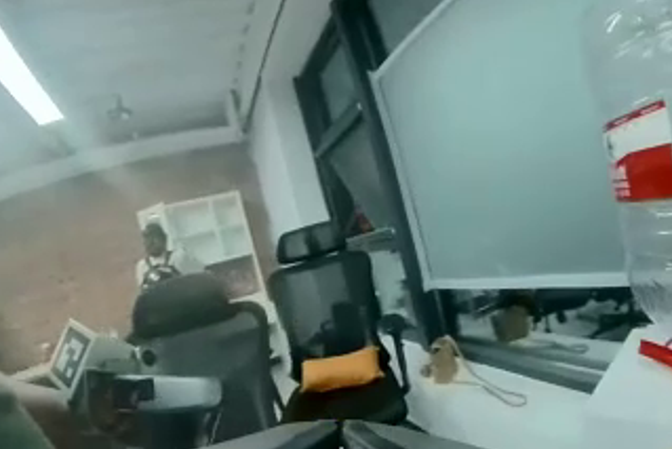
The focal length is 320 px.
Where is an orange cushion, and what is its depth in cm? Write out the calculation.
Pixel: (342, 372)
Endpoints: (302, 379), (378, 363)
Size in the image = √((378 − 302)² + (379 − 363)²) = 78 px
Physical size ≈ 34.4 cm
Distance = focal length × physical size / size in the image = 320 × 34.4 / 78 = 141.1 cm
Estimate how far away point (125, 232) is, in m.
2.679
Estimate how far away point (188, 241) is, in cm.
281.1
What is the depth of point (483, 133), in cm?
118.8
